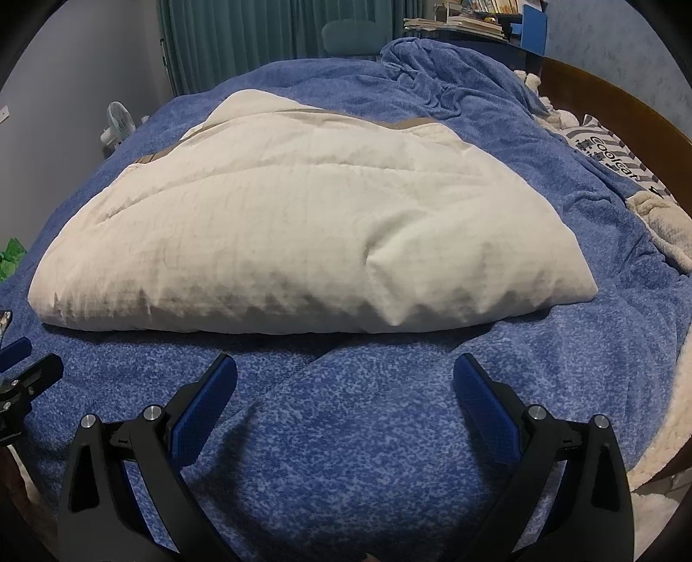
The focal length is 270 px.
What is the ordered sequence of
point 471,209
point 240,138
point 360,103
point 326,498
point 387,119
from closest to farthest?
point 326,498 → point 471,209 → point 240,138 → point 387,119 → point 360,103

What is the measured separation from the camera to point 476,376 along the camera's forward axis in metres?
0.092

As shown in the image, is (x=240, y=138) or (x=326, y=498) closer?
(x=326, y=498)

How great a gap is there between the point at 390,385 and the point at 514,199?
157mm

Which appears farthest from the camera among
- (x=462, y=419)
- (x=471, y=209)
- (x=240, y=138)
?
(x=240, y=138)

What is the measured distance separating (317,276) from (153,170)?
0.845 feet

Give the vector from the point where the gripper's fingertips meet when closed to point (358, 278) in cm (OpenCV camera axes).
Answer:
(0.5, -3.9, 1.1)

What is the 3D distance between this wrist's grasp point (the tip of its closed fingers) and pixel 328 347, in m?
0.033

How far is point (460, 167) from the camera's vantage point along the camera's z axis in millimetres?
195

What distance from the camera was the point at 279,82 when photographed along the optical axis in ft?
2.268

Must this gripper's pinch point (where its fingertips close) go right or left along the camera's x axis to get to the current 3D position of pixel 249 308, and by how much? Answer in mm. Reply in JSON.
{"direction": "left", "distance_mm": 56}

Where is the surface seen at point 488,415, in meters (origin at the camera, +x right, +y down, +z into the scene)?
(0.050, 0.047, 0.077)

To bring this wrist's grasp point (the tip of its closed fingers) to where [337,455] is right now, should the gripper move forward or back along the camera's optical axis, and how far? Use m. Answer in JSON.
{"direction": "back", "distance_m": 0.036}

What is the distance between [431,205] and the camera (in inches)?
6.37

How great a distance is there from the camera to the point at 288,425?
10.7 centimetres

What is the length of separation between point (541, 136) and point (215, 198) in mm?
569

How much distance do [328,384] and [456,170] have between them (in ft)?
0.608

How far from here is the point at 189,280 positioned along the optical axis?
141mm

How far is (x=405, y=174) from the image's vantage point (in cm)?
18.0

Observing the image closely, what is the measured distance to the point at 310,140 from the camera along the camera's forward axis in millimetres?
215

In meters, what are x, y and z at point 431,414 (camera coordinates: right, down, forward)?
(0.037, 0.057, 0.103)

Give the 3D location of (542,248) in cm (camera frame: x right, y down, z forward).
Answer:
(12.6, -2.3, 13.8)

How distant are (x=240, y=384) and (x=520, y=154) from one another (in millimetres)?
502

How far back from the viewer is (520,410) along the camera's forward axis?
0.067m

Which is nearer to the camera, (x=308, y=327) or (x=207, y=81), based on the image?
(x=308, y=327)

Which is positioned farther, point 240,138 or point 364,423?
point 240,138

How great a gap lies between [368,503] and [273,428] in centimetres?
5.4
